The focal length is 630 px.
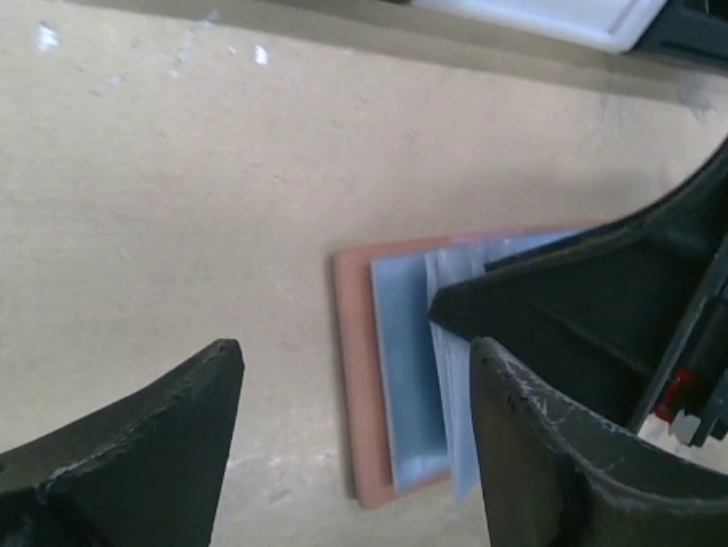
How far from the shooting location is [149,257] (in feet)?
0.702

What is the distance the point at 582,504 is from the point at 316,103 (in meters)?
0.203

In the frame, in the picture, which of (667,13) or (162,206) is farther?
(667,13)

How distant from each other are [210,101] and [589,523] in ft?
0.645

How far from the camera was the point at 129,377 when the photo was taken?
0.695ft

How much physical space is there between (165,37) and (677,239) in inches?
7.06

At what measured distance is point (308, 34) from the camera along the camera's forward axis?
0.787 feet

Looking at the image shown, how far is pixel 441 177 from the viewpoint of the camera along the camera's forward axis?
0.272m

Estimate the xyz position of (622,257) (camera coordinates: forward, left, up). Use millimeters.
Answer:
(190, -80, 5)

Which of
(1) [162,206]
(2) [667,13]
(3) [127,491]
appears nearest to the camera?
(3) [127,491]

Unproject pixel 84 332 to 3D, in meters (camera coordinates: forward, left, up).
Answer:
(0.205, 0.090, -0.019)

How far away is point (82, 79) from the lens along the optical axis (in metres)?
0.202

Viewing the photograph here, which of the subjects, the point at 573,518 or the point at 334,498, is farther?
the point at 334,498

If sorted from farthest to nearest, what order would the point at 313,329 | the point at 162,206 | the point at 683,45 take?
the point at 683,45
the point at 313,329
the point at 162,206

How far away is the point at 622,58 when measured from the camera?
328 mm

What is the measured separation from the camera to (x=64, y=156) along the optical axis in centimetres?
20.1

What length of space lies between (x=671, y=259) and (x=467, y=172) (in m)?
0.115

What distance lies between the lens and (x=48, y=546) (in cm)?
6.4

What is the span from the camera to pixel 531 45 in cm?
29.6

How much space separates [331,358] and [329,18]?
135 mm

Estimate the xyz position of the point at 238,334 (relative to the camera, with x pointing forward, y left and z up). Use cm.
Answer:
(23.0, 4.6, -2.2)

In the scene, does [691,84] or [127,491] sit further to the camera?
[691,84]

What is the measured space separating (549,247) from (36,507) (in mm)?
199
